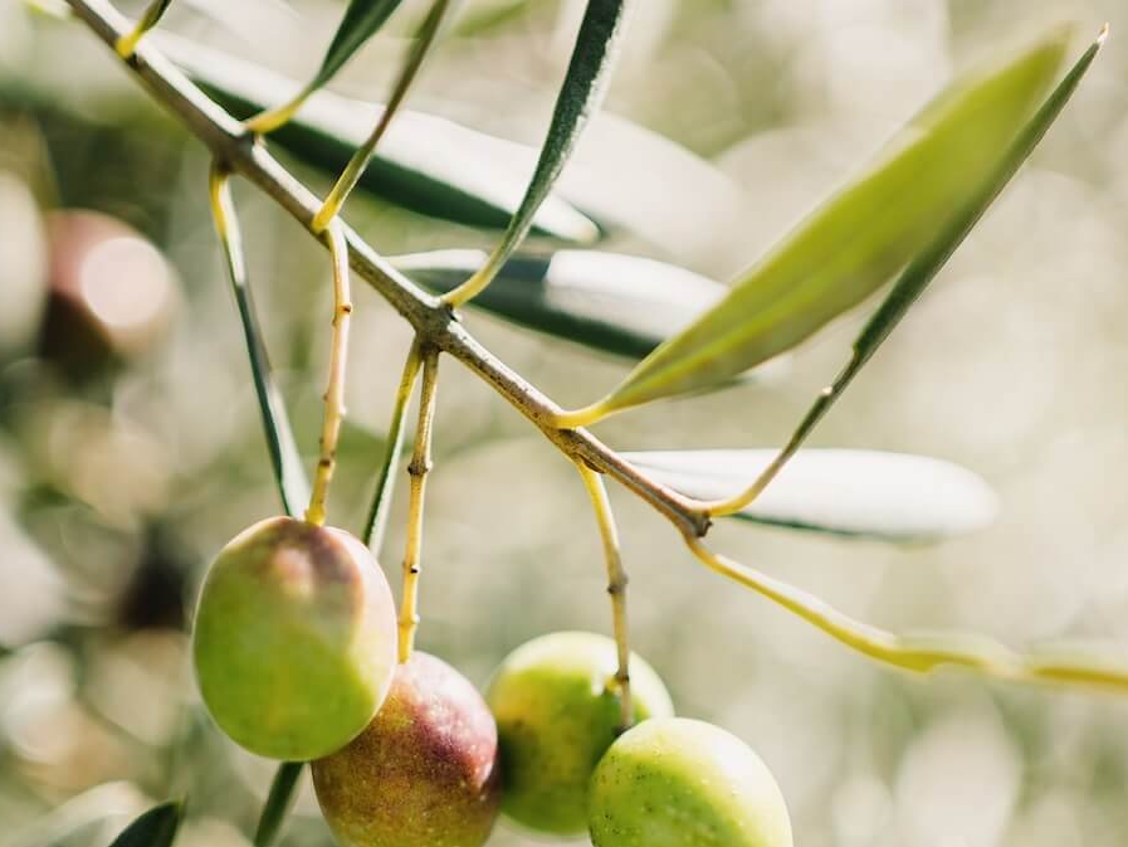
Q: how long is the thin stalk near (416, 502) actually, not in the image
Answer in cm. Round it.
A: 3 centimeters
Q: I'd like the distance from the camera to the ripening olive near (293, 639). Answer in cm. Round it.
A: 13 centimeters
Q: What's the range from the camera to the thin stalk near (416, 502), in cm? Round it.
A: 14 centimeters
